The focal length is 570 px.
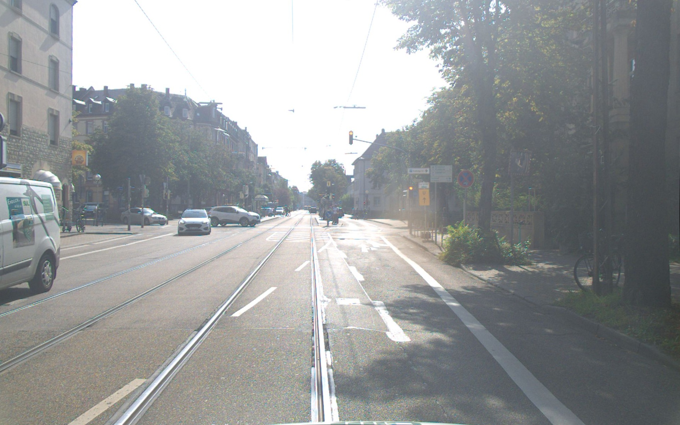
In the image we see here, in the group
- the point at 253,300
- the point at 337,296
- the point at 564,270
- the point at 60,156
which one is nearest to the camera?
the point at 253,300

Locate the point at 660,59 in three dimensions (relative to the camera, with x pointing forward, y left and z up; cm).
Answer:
(849, -467, 211)

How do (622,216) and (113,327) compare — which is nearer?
(113,327)

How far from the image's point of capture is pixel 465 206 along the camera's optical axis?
3245cm

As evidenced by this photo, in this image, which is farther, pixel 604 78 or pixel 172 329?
pixel 604 78

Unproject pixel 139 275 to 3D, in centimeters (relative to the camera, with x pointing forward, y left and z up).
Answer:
(1304, 469, -145)

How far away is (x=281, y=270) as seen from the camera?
46.5 ft

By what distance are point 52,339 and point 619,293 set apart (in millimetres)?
7978

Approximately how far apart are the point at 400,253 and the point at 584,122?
8.76 meters

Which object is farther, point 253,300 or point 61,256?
point 61,256

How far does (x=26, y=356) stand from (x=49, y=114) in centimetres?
3586

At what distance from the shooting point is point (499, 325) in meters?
8.00

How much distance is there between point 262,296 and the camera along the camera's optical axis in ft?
32.5

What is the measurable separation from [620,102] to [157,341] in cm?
2359

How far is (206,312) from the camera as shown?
834cm

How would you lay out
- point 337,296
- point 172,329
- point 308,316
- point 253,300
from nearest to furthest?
point 172,329 < point 308,316 < point 253,300 < point 337,296

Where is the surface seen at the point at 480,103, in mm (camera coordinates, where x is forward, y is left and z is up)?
(17449, -4099, 3054)

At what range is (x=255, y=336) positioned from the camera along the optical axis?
6.89 meters

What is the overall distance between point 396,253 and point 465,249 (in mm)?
4134

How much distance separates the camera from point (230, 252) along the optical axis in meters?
20.0

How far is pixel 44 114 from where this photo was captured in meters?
36.6

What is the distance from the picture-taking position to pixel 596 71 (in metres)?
9.66

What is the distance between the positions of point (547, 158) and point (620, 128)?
4.86 m
